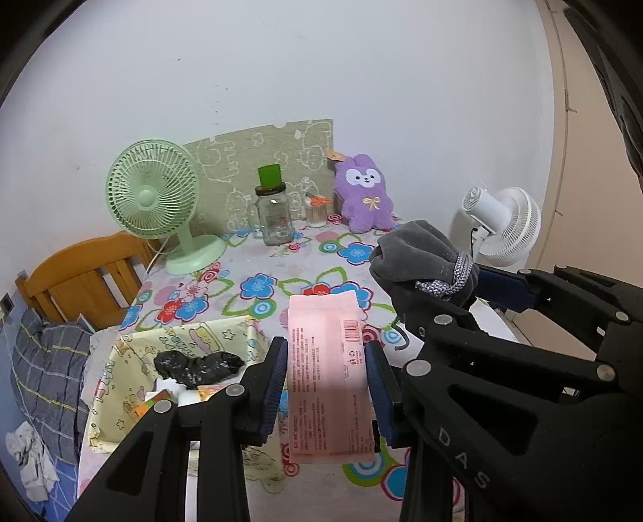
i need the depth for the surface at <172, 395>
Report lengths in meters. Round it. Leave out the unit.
0.23
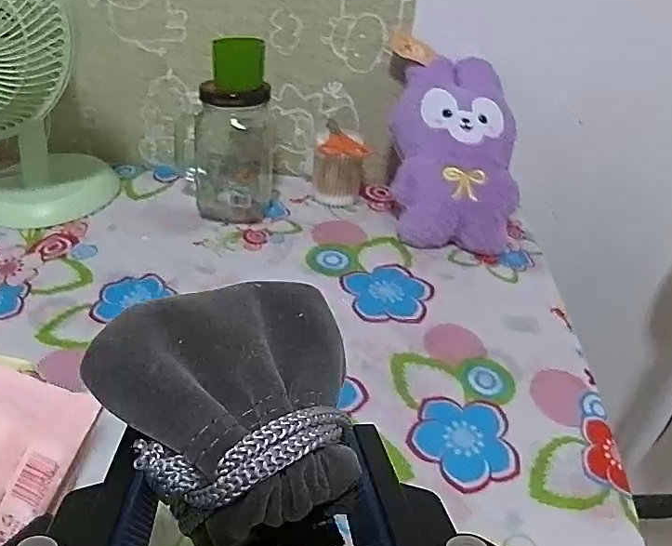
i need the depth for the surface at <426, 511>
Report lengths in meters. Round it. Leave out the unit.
0.09
